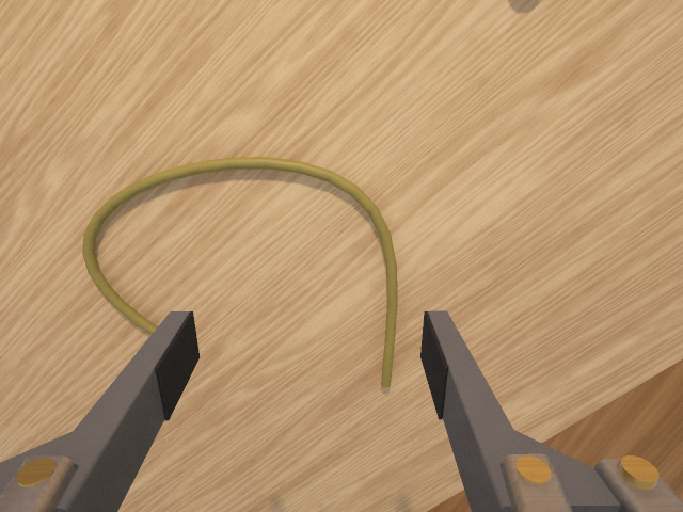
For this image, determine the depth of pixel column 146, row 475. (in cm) ~26.9 centimetres
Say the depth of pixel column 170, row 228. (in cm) ~21.1 centimetres
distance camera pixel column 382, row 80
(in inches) ~7.3 inches
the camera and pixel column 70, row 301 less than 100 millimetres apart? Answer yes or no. No
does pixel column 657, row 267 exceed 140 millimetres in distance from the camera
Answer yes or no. Yes
